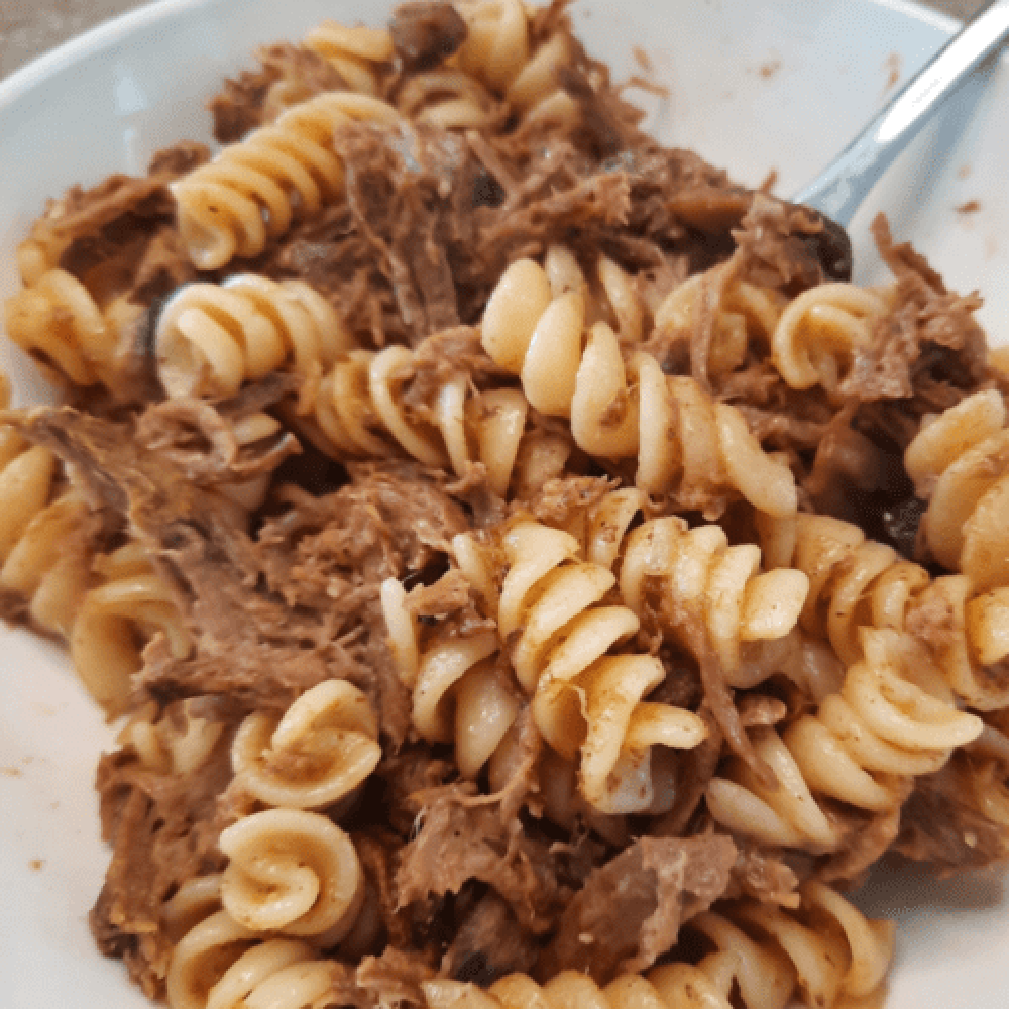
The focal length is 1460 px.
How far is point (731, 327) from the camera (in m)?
0.18
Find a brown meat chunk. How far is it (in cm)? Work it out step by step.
Pixel: (638, 905)
Endpoints: (543, 973), (731, 840)
Apparent span = sqrt((731 - 543)^2 + (973 - 840)^2) = 230 px
True span ≈ 2.4 cm
Distance from the camera = focal length * true span / apparent span = 1460 * 2.4 / 230 = 15.2 cm
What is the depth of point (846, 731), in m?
0.16
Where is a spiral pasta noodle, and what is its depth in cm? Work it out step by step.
Pixel: (626, 398)
Endpoints: (489, 301), (792, 511)
Apparent span = sqrt((792 - 489)^2 + (511 - 301)^2) = 369 px
True span ≈ 4.3 cm
Distance from the camera = focal length * true span / apparent span = 1460 * 4.3 / 369 = 17.0 cm
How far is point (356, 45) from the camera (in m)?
0.22
